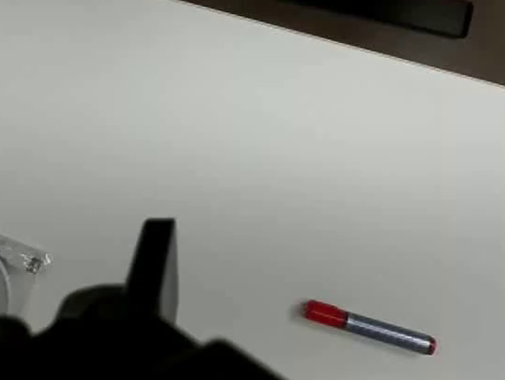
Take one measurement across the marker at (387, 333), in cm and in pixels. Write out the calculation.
Actual size: about 13.1 cm
Edge pixels: (303, 307), (435, 348)
Size in pixels = sqrt((435 - 303)^2 + (348 - 307)^2) = 138 px
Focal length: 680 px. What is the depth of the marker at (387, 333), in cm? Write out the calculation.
Distance = focal length * actual size / size in pixels = 680 * 13.1 / 138 = 64.6 cm
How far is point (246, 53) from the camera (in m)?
0.628
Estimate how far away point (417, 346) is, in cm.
64.3
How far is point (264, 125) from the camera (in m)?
0.635
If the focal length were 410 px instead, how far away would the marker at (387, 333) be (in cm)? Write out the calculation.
Distance = focal length * actual size / size in pixels = 410 * 13.1 / 138 = 38.9 cm
